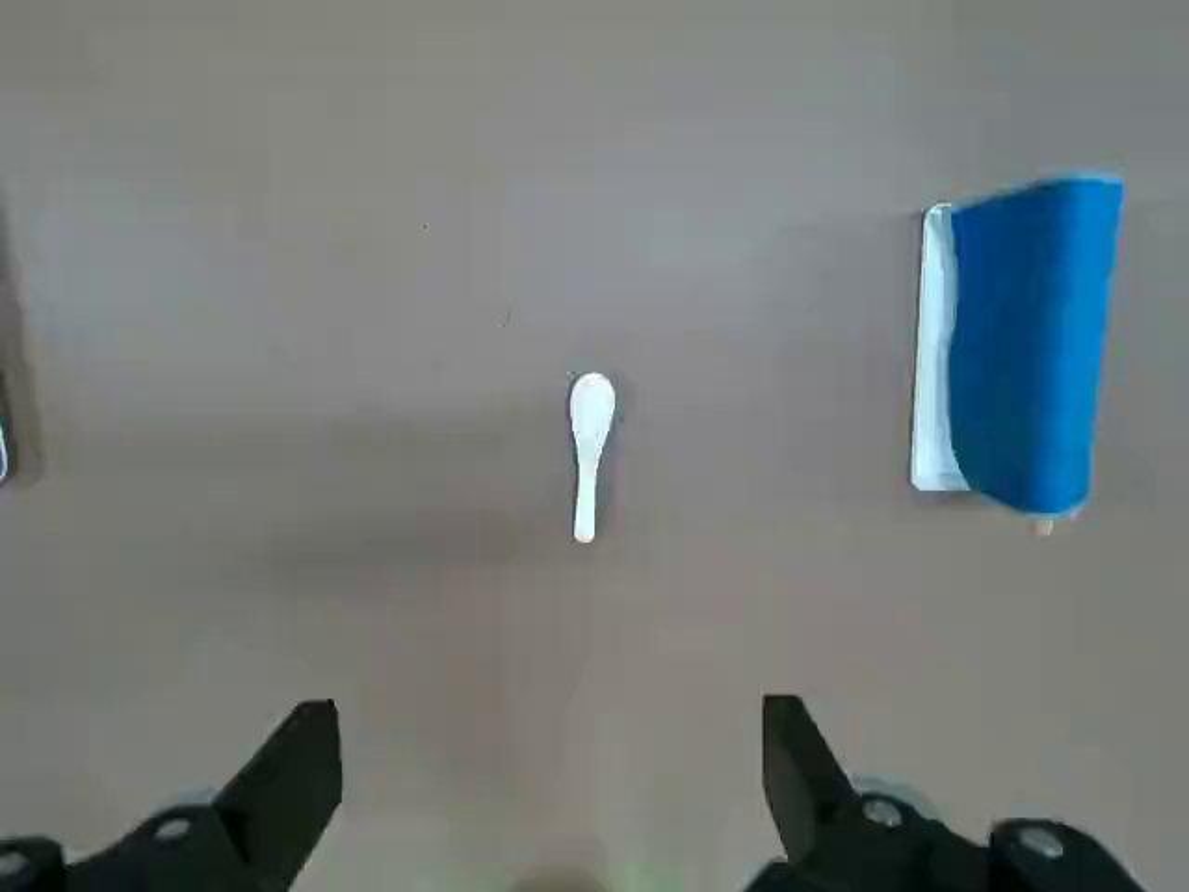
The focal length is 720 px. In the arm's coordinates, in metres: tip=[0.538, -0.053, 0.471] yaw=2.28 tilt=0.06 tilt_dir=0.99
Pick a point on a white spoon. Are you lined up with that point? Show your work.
White spoon: at (591, 398)
Where the gripper would land: (580, 424)
Offset right in the picture ≈ 0.010 m
Offset up in the picture ≈ 0.021 m
Picture right, in the arm's axes = (cos(yaw), sin(yaw)) = (cos(2.28), sin(2.28)) = (-0.651, 0.759)
Picture up, in the arm's axes = (-sin(yaw), cos(yaw)) = (-0.759, -0.651)
Move = offset right · picture right + offset up · picture up = 0.010 · (-0.651, 0.759) + 0.021 · (-0.759, -0.651) = (-0.022, -0.006) m
Goal = tip + move = (0.538, -0.053) + (-0.022, -0.006) = (0.516, -0.059) m
Distance to move = √((-0.022)² + (-0.006)²) = 0.023 m
Lined up (within 0.02 m)? 0.023 ≥ 0.02, so no
